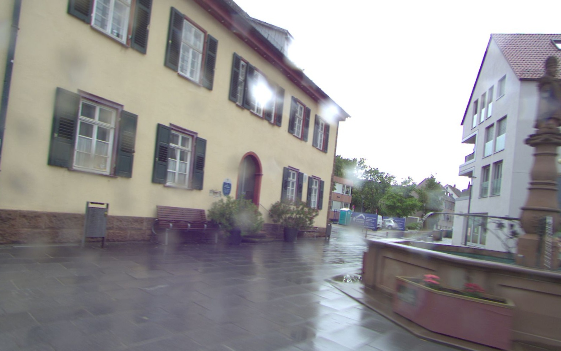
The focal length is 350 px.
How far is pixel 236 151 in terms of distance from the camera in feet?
40.9

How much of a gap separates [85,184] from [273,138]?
836 centimetres

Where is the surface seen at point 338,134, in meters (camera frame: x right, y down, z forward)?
(3.38, -2.29, 20.93)

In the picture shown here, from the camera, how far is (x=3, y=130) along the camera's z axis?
6.09 meters

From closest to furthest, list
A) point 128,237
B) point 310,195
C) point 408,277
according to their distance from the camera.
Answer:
point 408,277 → point 128,237 → point 310,195

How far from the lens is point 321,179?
63.8 feet

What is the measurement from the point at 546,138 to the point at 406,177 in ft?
185

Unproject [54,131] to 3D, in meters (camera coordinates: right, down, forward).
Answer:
(-4.57, -0.86, 6.91)

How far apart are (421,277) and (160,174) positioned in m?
6.91

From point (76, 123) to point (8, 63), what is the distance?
5.06 feet

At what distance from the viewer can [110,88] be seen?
26.6 feet

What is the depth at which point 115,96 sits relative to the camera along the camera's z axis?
821cm

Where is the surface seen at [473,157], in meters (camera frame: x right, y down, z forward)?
(16.27, -1.40, 30.89)

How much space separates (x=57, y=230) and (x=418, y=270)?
6.99 meters

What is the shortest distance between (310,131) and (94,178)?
38.5 ft

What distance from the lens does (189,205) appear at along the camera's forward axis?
34.2 ft

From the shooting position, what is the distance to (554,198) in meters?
6.82

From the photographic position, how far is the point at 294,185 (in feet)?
55.3

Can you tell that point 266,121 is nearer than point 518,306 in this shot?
No

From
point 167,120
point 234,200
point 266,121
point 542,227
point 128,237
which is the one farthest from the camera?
point 266,121

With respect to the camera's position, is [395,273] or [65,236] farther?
[65,236]

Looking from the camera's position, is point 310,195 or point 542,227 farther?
point 310,195

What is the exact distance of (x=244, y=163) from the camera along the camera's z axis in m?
13.5
